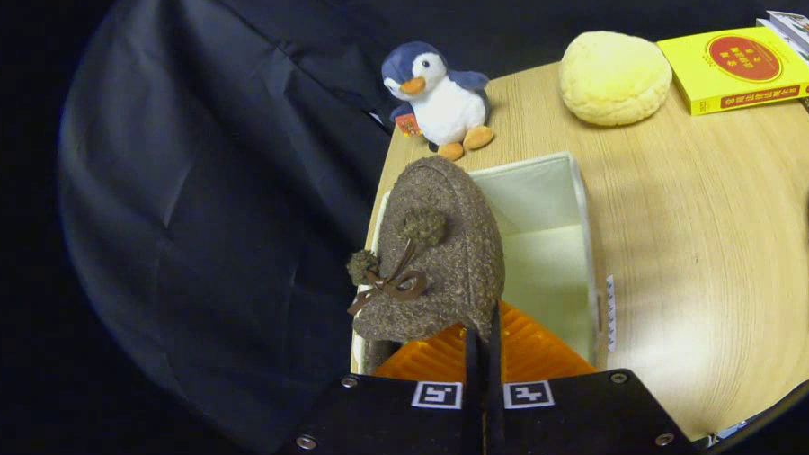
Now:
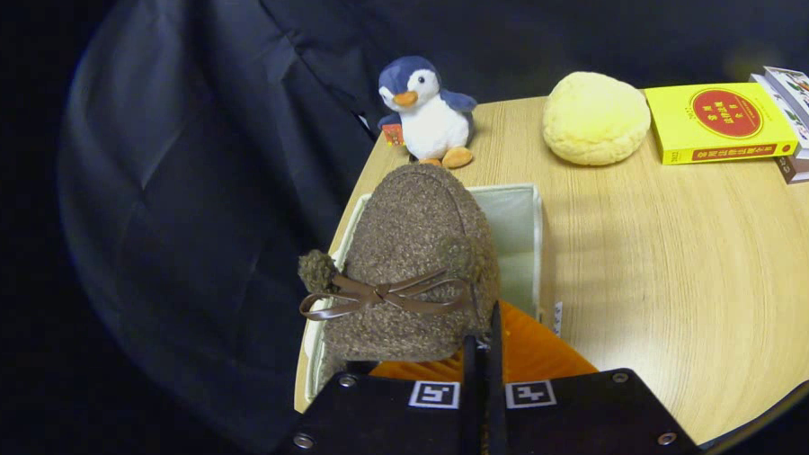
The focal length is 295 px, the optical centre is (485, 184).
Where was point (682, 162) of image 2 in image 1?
[711, 111]
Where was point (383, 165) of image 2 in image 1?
[403, 157]
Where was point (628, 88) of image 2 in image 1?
[642, 42]
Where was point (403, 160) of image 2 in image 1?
[422, 149]
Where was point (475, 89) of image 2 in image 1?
[484, 65]
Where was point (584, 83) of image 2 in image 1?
[596, 42]
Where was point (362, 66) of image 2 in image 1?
[363, 63]
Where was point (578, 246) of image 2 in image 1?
[620, 213]
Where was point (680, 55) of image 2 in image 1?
[684, 4]
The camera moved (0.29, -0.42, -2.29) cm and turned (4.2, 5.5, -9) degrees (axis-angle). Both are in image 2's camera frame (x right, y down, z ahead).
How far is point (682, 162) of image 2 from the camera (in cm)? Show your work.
In image 1: (711, 111)
Lens distortion: too large to triangulate
Depth ≈ 39.3 cm
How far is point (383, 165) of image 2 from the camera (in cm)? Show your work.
In image 1: (403, 157)
Lens distortion: small
With the camera's turn undone = (403, 157) rotated by (-4.2, -5.5, 9) degrees = (376, 163)
Disparity in x = 376 - 383 = -7 px, too small to triangulate
Depth ≈ 59.1 cm
